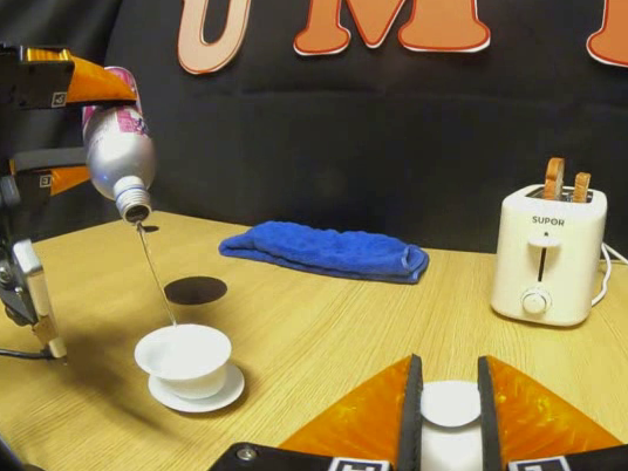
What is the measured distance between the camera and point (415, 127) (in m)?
0.559

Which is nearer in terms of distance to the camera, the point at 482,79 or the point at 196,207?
the point at 482,79

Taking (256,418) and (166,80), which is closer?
(256,418)

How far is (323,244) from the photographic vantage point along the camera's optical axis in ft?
2.162

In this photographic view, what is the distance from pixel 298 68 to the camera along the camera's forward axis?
642 mm

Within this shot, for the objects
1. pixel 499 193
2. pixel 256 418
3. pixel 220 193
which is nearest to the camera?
pixel 256 418

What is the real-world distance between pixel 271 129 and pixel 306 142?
0.293 ft

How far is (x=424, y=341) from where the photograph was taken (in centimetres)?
36.9

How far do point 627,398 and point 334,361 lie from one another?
0.879ft

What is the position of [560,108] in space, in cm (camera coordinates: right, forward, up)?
(33.7, 41.4, 20.4)

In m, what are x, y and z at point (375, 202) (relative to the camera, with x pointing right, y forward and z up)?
(0.108, 0.652, 0.066)

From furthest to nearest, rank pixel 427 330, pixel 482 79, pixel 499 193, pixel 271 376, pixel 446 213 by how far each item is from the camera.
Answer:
pixel 446 213 → pixel 499 193 → pixel 482 79 → pixel 427 330 → pixel 271 376

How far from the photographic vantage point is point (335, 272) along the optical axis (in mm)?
573

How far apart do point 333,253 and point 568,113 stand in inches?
17.06

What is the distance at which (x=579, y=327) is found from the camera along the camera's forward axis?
32.2 cm

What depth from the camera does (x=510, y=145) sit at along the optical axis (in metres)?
0.485

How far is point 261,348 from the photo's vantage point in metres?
0.379

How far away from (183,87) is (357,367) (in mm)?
817

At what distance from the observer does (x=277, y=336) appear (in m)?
0.405

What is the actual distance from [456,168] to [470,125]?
8.1cm

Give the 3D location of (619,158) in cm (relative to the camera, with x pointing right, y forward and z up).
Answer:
(42.4, 38.9, 11.9)

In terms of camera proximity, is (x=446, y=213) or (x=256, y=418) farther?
(x=446, y=213)

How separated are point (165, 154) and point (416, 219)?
68.5 centimetres
